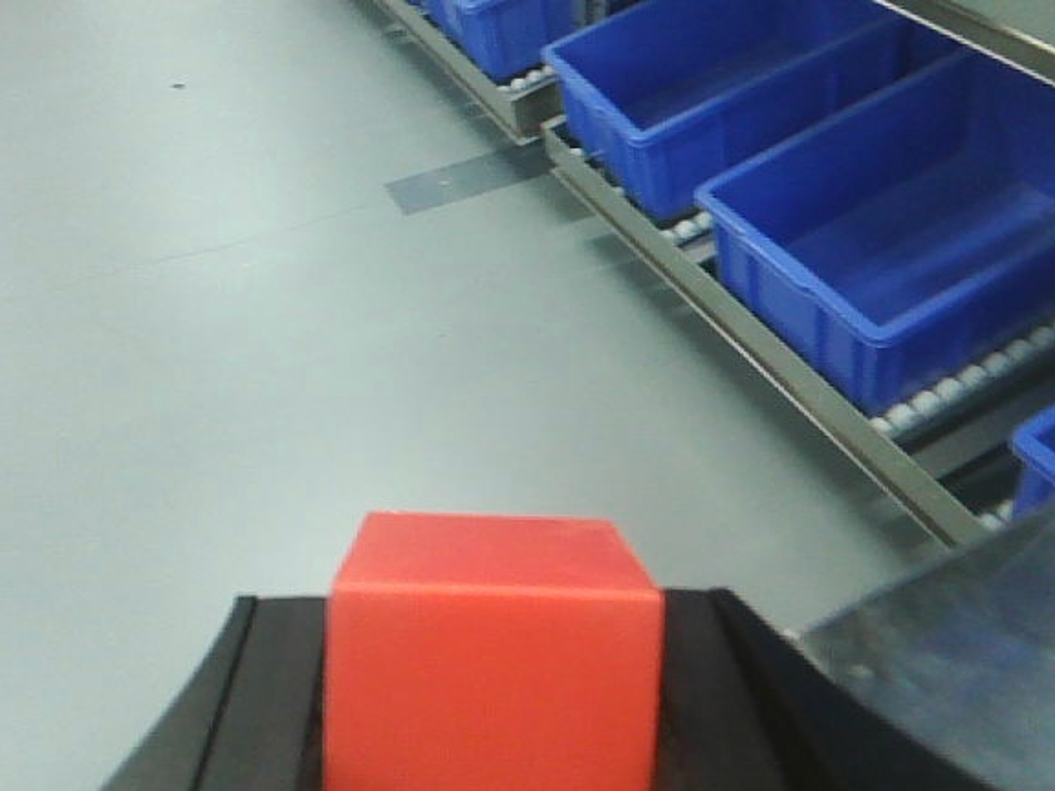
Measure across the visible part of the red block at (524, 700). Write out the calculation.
Real size ≈ 3.5 cm
Opposite edges: (327, 695), (656, 704)
Apparent size = √((656 - 327)² + (704 - 695)²) = 329 px
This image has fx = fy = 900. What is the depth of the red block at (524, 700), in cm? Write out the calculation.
Depth = focal length × real size / apparent size = 900 × 3.5 / 329 = 9.6 cm
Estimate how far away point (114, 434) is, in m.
1.476
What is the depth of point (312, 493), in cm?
134.9
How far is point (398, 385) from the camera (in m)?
1.481
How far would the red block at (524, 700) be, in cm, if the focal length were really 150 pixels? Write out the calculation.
Depth = focal length × real size / apparent size = 150 × 3.5 / 329 = 1.6 cm
